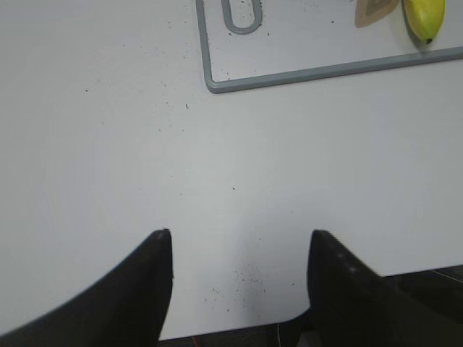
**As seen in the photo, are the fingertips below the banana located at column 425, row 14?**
Yes.

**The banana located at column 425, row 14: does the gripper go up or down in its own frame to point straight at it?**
Move up.

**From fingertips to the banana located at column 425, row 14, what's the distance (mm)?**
About 320mm from the banana located at column 425, row 14.

